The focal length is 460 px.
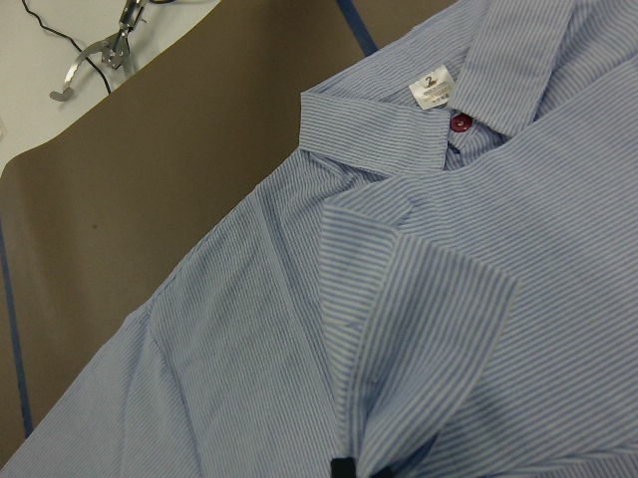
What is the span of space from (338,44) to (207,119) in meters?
0.121

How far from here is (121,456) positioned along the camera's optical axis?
34.6cm

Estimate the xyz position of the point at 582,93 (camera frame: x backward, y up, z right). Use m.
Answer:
(-0.258, 0.081, 0.147)

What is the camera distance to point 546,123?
26.3cm

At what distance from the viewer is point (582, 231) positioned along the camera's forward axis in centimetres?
24.5

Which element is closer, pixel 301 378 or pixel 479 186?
pixel 479 186

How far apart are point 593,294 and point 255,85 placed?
0.274 m

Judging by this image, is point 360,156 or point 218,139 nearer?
point 360,156

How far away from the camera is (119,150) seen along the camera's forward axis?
0.413 meters

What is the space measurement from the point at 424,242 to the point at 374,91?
0.576 feet

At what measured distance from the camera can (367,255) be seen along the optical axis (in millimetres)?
182

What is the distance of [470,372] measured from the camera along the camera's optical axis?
0.518ft

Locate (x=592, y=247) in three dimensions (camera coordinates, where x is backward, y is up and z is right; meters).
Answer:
(-0.241, -0.005, 0.143)

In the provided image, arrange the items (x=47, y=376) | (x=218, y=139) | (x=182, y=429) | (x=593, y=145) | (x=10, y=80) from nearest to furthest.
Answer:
(x=593, y=145) < (x=182, y=429) < (x=218, y=139) < (x=47, y=376) < (x=10, y=80)

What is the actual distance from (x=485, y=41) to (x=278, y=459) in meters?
0.287

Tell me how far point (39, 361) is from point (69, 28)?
1.623 ft

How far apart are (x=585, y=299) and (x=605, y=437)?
0.066 m

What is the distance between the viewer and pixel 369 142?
0.311 m

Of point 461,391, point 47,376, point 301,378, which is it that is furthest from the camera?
point 47,376

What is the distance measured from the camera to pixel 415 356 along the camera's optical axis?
0.543 ft

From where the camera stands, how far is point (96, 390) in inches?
14.51

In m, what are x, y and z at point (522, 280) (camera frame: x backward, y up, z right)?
(-0.251, -0.023, 0.110)

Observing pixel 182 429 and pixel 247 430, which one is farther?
pixel 182 429
